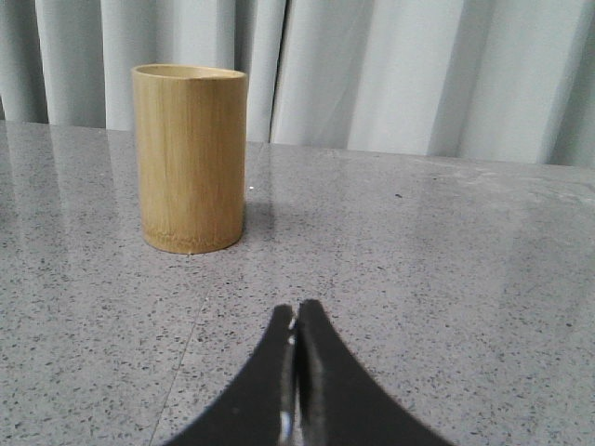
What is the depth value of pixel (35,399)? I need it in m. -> About 0.210 m from the camera.
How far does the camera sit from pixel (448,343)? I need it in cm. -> Somewhere near 27.1 cm.
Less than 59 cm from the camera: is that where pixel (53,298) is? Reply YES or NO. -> YES
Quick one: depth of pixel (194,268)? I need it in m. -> Roughly 0.327 m from the viewpoint.
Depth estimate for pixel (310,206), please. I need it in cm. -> It's roughly 45.9 cm from the lens.
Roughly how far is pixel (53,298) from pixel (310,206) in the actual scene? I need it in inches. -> Straight line: 9.8 in.
